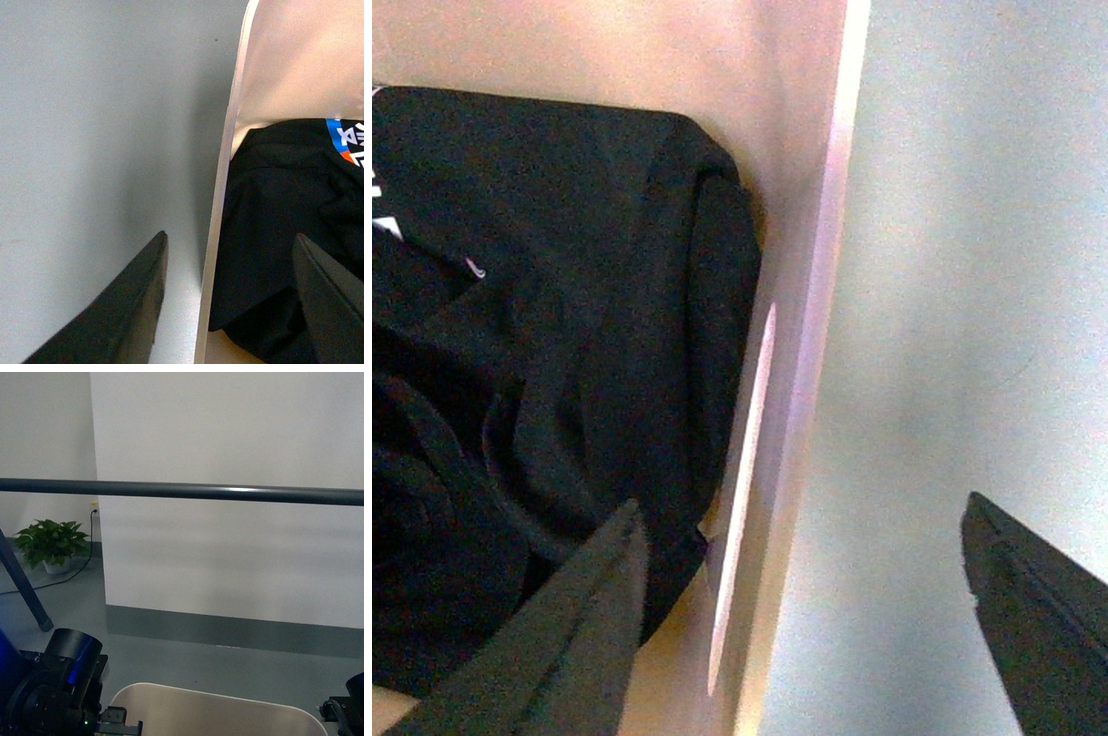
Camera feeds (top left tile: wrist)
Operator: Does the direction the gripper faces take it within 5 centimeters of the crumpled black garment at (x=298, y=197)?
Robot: Nope
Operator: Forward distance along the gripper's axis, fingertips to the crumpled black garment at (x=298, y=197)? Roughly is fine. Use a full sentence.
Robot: Along where the gripper points, the separation between its tips and the crumpled black garment at (x=298, y=197) is 15 centimeters.
